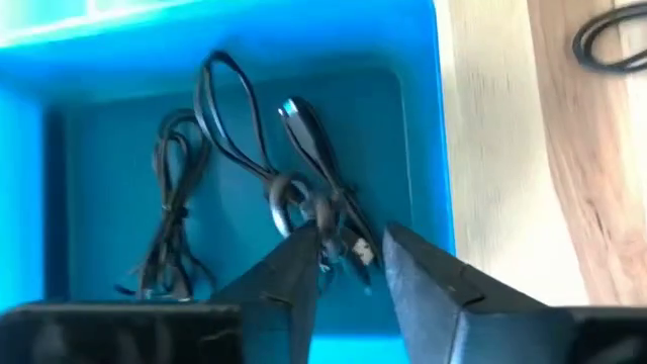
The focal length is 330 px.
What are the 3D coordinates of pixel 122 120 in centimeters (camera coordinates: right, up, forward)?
(-14.0, 4.4, 22.4)

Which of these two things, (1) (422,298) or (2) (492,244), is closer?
(1) (422,298)

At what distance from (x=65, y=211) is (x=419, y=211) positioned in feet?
0.78

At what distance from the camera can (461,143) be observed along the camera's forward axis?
0.636 ft

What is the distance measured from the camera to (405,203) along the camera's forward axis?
0.20 meters

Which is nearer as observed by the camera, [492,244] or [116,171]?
[492,244]

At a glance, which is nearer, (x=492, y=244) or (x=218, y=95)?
(x=492, y=244)

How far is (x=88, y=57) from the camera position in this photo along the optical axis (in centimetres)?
17.4

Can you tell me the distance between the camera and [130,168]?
0.727 feet

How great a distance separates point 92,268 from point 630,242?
1.083 feet

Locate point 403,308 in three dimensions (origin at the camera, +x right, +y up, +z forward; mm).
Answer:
(21, -33, 86)

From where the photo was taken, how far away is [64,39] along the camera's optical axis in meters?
0.16

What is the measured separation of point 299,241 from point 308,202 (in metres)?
0.10

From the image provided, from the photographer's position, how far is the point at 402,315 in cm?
8.8

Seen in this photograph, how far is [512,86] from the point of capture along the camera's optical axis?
0.19 metres

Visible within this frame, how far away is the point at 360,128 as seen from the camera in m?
0.20

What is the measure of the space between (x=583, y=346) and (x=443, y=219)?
10.4 cm
